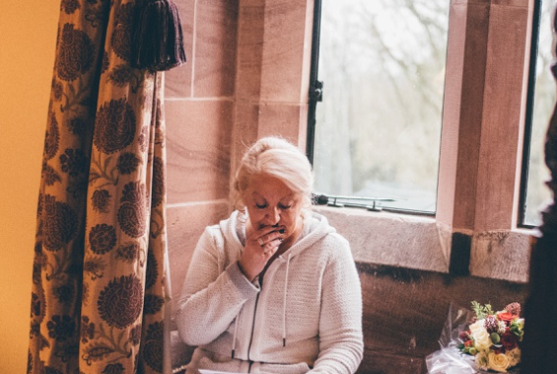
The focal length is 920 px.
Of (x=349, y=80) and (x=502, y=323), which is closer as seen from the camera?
(x=502, y=323)

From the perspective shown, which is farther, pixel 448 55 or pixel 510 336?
pixel 448 55

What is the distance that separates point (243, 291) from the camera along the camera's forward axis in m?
2.53

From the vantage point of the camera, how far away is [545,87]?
2.81 m

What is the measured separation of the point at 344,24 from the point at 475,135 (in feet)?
1.97

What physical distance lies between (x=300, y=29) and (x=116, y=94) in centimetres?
77

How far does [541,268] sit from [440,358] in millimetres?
1133

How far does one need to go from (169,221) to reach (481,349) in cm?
106

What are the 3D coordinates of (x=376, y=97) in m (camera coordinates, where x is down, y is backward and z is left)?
(-0.29, -3.03, -0.32)

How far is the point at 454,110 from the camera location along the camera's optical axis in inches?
111

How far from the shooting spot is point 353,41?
10.0 ft

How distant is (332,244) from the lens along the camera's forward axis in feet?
8.54

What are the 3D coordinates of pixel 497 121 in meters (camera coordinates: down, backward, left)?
(-0.20, -2.79, -0.66)

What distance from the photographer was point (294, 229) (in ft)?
8.56

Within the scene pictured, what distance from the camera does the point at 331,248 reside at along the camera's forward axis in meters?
2.60

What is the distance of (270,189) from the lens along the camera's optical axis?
2.53m

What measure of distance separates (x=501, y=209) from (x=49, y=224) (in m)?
1.34

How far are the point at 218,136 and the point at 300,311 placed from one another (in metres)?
0.74

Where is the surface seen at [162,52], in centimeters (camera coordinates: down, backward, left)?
(-36, -248, 31)

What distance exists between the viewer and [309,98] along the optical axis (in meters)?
3.11

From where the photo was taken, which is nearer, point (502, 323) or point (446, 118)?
point (502, 323)
